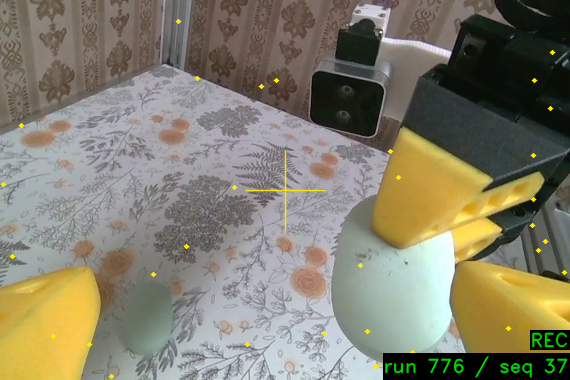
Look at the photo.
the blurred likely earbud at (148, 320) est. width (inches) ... 1.7
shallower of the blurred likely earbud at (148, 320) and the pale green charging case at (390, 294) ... pale green charging case
